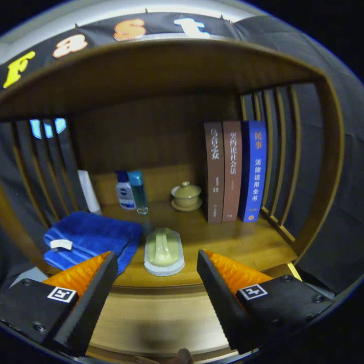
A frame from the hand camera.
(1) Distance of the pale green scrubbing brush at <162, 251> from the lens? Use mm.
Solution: Close to 259 millimeters.
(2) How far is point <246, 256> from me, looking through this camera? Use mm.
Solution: Somewhere near 281 millimeters.
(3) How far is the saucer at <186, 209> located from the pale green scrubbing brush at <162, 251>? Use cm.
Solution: It comes to 20.5 centimeters.
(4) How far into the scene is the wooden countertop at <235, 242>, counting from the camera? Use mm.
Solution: Estimated at 324 millimeters.
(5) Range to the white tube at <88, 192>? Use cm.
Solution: I'd say 42.7 centimeters.
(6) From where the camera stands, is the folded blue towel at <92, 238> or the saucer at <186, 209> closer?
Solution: Looks like the folded blue towel.
